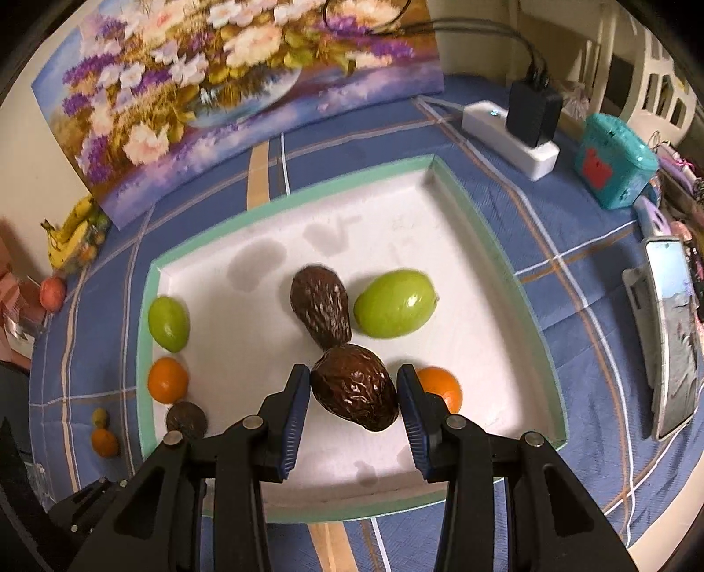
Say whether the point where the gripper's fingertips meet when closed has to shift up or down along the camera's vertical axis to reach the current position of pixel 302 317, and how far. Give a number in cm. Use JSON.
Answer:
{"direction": "up", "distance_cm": 2.6}

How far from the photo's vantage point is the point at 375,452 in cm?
14.8

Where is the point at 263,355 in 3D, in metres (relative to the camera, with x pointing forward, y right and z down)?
(0.188, -0.064, 0.040)

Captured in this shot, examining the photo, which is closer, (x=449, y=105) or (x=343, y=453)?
(x=343, y=453)

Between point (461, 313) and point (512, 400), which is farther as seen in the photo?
point (461, 313)

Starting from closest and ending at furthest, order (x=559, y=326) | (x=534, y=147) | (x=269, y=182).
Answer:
1. (x=559, y=326)
2. (x=534, y=147)
3. (x=269, y=182)

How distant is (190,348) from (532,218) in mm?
318

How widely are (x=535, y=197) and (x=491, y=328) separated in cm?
14.4

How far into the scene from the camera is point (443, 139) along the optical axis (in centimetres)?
25.2

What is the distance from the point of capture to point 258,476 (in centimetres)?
6.3

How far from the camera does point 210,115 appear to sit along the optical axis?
264 mm

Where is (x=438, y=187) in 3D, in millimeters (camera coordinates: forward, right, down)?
(209, 75, -99)

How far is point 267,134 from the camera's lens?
311 mm

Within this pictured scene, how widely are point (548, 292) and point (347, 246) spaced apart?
0.163 metres

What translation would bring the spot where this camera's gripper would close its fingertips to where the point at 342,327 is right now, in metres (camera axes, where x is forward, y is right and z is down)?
(0.037, -0.006, -0.021)

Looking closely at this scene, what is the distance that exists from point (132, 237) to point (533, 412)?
52.1cm

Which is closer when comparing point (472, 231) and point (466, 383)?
point (466, 383)

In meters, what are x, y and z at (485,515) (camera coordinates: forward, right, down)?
(0.041, 0.031, 0.048)

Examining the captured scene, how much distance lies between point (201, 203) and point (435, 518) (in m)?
0.391

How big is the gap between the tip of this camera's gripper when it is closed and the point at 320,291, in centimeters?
5.9

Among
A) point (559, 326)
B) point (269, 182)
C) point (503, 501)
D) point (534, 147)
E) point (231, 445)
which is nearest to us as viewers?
point (231, 445)

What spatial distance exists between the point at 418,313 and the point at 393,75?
1.125ft

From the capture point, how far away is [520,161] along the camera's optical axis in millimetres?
208

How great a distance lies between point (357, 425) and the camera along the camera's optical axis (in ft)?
0.516

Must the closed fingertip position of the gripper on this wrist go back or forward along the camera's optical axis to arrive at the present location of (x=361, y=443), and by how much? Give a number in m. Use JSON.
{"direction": "forward", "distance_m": 0.023}

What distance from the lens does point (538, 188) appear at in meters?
0.202

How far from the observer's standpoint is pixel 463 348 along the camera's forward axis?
0.162 m
